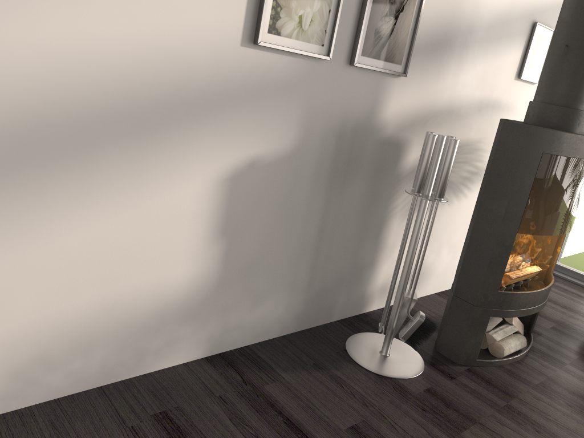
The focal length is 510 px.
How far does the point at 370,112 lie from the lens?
2.44 metres

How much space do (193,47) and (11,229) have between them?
83 centimetres

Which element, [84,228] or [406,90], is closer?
[84,228]

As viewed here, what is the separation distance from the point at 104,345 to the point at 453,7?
228 cm

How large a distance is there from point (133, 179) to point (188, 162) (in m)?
0.21

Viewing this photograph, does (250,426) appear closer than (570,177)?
Yes

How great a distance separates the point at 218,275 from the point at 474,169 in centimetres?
194

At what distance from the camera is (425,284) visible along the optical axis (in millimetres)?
3326

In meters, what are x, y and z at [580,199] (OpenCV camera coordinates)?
(1.49, 0.00, 2.60)

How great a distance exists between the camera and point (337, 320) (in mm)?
2805

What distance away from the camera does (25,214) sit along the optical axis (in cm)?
156

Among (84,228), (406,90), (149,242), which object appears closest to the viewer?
(84,228)

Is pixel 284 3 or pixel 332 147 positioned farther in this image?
pixel 332 147

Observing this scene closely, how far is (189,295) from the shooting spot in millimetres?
2069

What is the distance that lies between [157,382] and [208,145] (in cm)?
96

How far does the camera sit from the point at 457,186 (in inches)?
126

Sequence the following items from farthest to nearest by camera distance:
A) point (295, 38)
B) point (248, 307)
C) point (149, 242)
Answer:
point (248, 307)
point (295, 38)
point (149, 242)

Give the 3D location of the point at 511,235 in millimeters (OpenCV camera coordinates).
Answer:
(1046, 171, 2410)

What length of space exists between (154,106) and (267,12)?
551 millimetres

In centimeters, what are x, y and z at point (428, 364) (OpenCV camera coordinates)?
(69, 83, 254)

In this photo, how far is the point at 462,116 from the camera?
9.76 ft

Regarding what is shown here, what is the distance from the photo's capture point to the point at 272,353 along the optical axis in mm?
2368

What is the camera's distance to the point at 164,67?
66.7 inches
